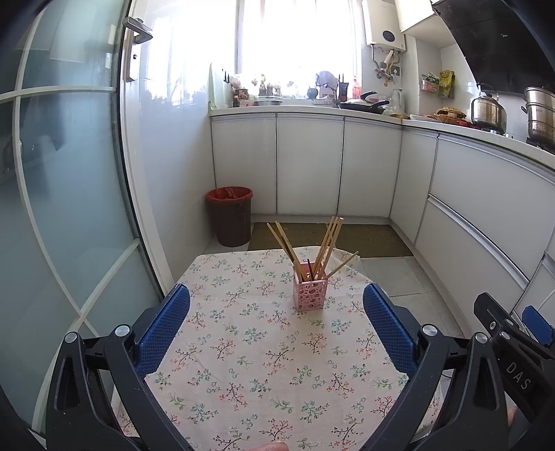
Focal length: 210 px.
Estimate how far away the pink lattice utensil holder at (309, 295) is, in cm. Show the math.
True size ≈ 7.9 cm
Edges: (293, 287), (327, 287)
Size in the image = 327 - 293 = 34 px
Depth = focal length * true size / size in the image = 210 * 7.9 / 34 = 48.8 cm
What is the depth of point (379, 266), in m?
1.043
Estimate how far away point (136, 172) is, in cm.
41.0
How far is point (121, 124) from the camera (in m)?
0.329
